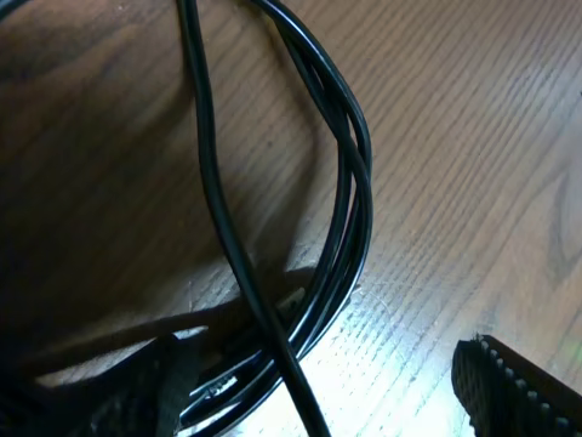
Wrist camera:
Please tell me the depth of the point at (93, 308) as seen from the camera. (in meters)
0.113 m
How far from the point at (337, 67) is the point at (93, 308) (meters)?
0.108 m
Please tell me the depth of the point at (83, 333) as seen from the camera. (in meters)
0.112 m
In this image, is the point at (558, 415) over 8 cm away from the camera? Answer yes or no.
No
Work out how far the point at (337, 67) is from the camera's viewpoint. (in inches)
5.5 in
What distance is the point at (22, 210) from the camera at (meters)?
0.105 m
